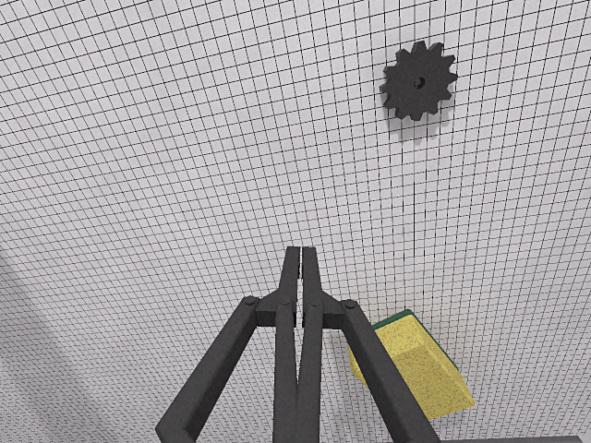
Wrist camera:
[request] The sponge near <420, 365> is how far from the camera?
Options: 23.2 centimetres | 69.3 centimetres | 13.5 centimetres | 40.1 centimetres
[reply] 23.2 centimetres
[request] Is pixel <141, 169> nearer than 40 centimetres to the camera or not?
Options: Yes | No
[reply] Yes
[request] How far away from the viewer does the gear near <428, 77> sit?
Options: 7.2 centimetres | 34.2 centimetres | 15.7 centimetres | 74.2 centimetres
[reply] 15.7 centimetres
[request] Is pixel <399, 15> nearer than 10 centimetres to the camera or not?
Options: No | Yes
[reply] No
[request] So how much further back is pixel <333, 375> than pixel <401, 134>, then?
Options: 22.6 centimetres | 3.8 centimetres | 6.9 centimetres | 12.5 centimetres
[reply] 12.5 centimetres
